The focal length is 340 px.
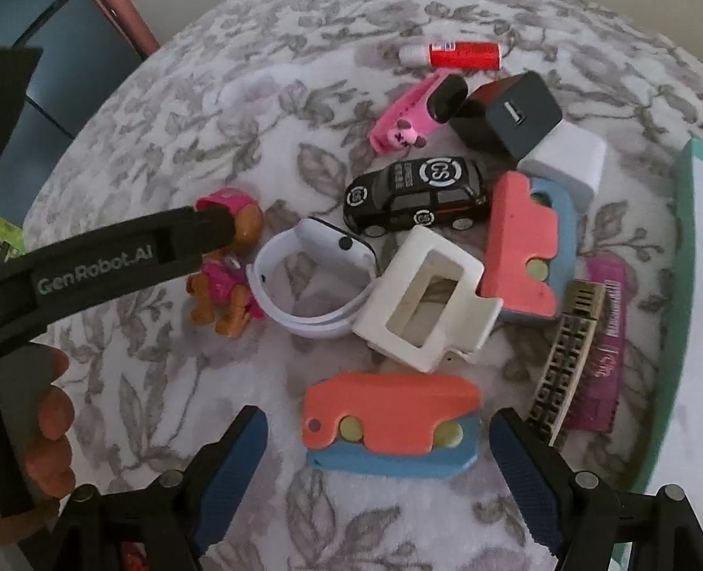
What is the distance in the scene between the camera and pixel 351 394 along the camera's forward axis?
0.411ft

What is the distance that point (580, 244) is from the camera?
14.0 cm

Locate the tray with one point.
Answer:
(681, 271)

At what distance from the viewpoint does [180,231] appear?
0.330 ft

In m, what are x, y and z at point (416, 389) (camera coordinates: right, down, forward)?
(0.024, 0.039, 0.120)

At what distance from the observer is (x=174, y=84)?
0.34m

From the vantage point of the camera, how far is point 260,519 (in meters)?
0.13

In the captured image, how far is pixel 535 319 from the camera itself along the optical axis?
0.12 meters

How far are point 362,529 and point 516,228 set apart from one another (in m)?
0.15

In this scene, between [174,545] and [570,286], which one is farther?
[570,286]

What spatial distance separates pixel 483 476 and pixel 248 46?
1.503 feet

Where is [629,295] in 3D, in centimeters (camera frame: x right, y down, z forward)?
(13.3, 0.1, 12.3)

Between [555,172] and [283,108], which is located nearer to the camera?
[555,172]

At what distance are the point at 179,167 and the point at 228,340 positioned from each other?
169 mm

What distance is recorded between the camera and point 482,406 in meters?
0.13

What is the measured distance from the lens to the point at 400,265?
13.0cm

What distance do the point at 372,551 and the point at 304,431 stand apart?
0.06 metres

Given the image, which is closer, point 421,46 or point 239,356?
point 239,356
